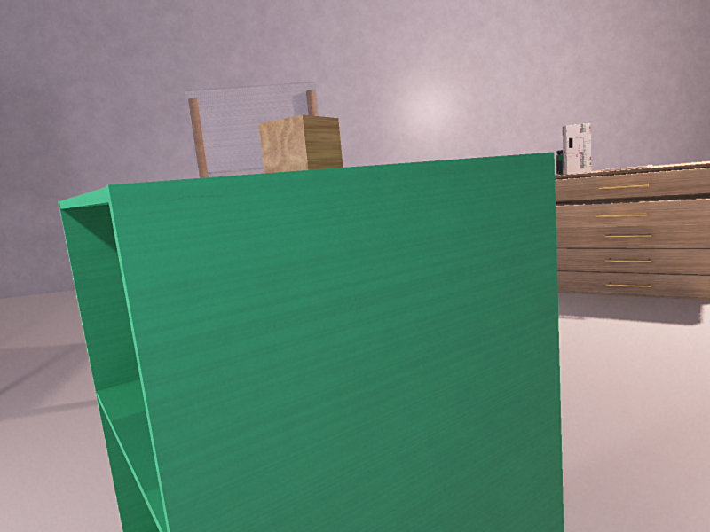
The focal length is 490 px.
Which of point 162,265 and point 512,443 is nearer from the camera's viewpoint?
point 162,265

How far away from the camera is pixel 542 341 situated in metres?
0.37

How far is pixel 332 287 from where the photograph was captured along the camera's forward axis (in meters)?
0.26

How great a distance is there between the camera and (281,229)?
239mm

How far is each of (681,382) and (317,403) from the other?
3.707ft

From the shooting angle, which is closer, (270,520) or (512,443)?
(270,520)

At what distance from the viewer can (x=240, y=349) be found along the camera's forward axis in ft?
0.76

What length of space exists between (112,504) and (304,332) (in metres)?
0.81

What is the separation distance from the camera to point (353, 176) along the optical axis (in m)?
0.26

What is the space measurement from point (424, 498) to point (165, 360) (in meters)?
0.20

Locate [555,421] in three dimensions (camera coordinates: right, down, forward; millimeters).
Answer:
(160, 125, 391)

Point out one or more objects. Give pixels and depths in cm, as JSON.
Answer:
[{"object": "block", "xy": [300, 144], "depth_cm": 40.5}]

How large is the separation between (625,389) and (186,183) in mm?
1139

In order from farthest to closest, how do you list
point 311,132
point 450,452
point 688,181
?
point 688,181
point 311,132
point 450,452

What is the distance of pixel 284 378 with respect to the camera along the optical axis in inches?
9.73

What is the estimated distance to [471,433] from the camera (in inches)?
13.15

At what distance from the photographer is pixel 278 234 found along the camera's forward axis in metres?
0.24

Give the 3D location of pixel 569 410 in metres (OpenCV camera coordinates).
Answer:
(0.443, 0.300, 1.010)
